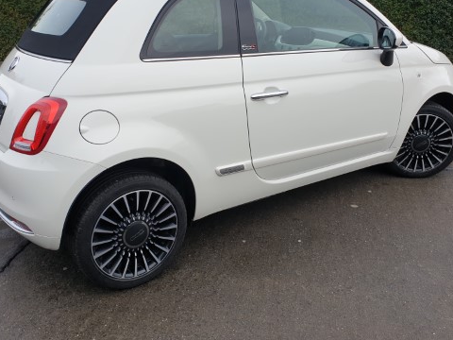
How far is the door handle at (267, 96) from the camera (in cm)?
224.7
